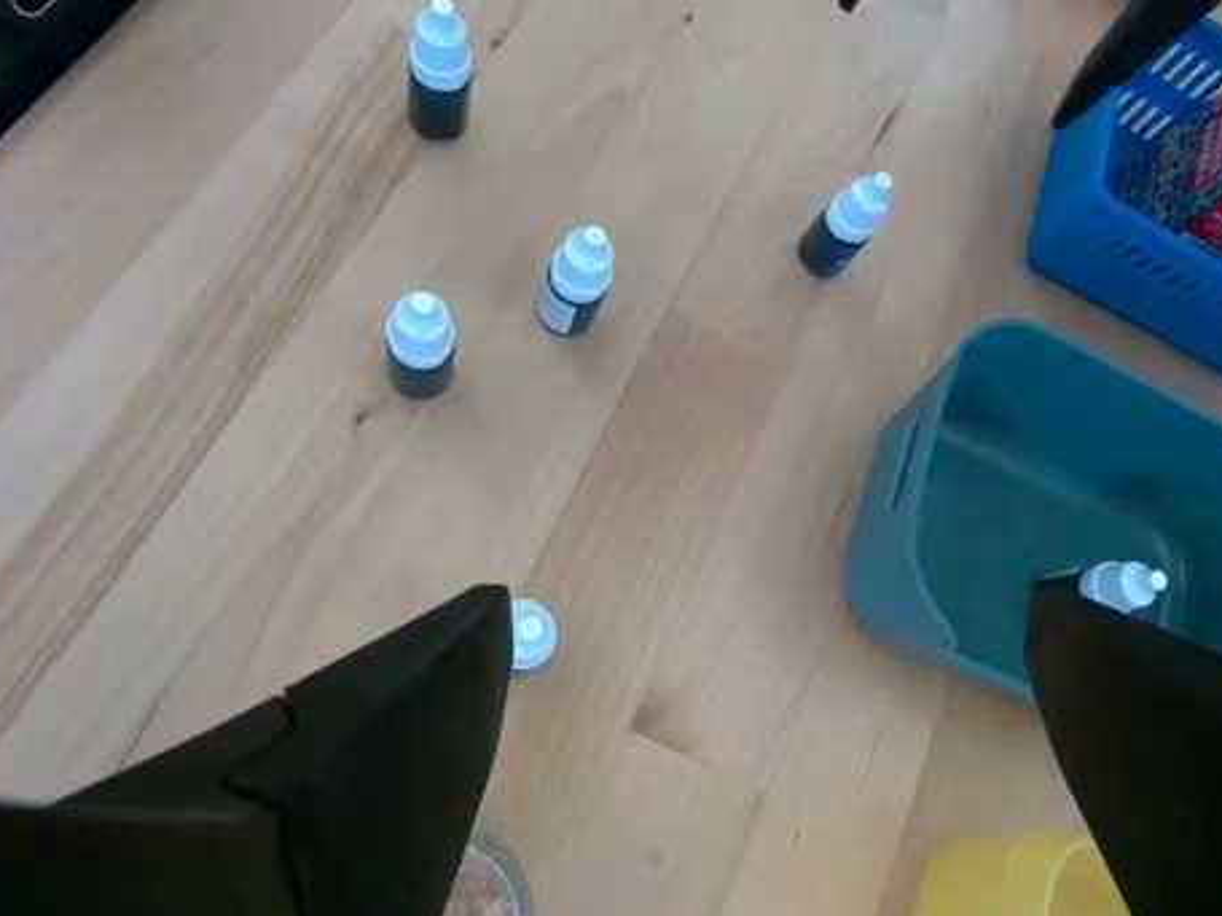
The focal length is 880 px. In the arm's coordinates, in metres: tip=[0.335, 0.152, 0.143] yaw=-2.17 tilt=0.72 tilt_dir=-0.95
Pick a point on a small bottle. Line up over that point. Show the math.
Small bottle: pixel (841, 229)
Spot straight below the gripper: (574, 698)
Error right in the image ≈ 0.078 m
Error up in the image ≈ 0.153 m
Image right, in the arm's axes = (cos(yaw), sin(yaw)) = (cos(-2.17), sin(-2.17)) = (-0.564, -0.826)
Image up, in the arm's axes = (-sin(yaw), cos(yaw)) = (0.826, -0.564)
Move = error right × image right + error up × image up = 0.078 × (-0.564, -0.826) + 0.153 × (0.826, -0.564) = (0.082, -0.151) m
Target = tip + move = (0.335, 0.152) + (0.082, -0.151) = (0.417, 0.001) m
Length of the move = √(0.082² + (-0.151)²) = 0.172 m
Already lined up (within 0.02 m)? 0.172 ≥ 0.02, so no
